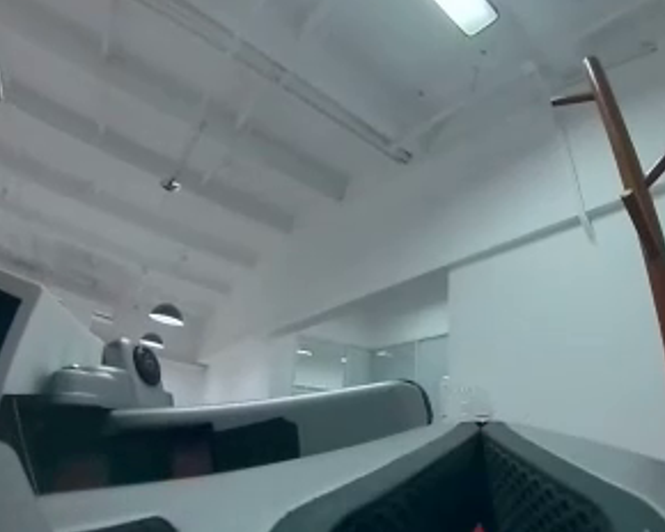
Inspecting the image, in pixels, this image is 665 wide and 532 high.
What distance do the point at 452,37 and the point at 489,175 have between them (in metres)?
0.989

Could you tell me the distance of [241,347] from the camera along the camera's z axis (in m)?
5.701

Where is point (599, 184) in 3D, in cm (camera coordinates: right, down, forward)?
(132.8, -44.1, 139.6)

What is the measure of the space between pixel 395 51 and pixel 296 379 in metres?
3.951

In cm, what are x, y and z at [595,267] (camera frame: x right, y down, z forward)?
(122.7, 0.9, 133.7)

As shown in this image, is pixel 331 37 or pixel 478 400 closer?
pixel 478 400

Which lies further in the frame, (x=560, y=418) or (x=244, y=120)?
(x=244, y=120)

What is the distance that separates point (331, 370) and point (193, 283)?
9.693 ft

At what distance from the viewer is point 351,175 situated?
12.751ft

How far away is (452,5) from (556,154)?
1.031 m

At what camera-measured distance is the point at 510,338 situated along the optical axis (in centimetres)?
168.2

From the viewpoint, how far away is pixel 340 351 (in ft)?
16.324

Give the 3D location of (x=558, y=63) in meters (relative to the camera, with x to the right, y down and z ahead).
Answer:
(1.361, -1.389, 1.757)

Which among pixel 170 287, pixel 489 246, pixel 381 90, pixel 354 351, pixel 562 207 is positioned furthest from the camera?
pixel 170 287

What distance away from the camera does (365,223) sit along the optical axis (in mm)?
3384

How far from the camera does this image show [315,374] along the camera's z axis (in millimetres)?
4796

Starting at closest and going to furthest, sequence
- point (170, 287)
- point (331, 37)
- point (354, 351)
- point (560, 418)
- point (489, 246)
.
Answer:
point (560, 418)
point (489, 246)
point (331, 37)
point (354, 351)
point (170, 287)

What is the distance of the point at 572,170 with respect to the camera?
1.567m

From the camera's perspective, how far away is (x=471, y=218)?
217.7 cm

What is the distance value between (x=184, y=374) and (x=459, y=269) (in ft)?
20.481

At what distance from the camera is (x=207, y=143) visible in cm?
369.8

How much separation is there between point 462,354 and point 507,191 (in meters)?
1.069

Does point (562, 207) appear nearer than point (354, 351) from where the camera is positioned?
Yes
